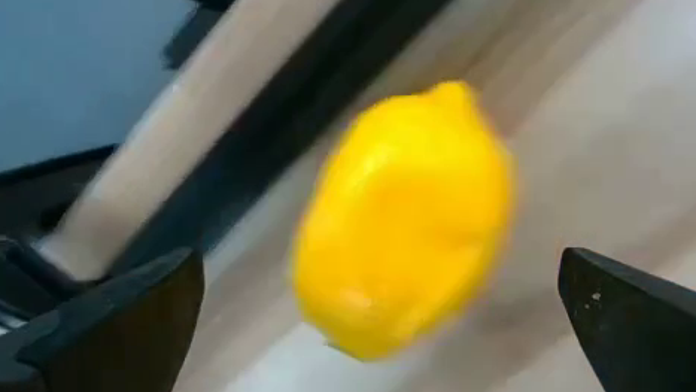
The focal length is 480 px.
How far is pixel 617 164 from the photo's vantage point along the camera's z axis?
13.6 centimetres

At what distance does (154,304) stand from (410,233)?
0.174ft

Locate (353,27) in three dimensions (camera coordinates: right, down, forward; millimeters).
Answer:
(1, -44, 125)

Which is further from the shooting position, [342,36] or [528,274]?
[528,274]

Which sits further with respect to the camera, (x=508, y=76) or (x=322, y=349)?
(x=322, y=349)

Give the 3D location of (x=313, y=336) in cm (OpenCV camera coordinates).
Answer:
(-1.2, 4.8, 16.7)

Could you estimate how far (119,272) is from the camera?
0.16m

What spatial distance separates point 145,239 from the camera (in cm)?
15.1

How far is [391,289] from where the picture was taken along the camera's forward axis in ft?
0.36

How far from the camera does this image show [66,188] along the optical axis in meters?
0.18

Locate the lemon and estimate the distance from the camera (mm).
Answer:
[403, 221], 105 mm

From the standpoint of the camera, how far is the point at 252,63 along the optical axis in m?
0.14

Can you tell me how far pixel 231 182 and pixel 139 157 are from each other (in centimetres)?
3.6

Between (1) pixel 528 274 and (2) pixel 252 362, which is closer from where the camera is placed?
(1) pixel 528 274

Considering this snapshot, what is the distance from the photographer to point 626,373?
0.286ft

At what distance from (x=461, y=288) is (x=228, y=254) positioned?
0.09 m

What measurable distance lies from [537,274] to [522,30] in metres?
0.07

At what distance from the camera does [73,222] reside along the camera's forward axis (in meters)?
0.17
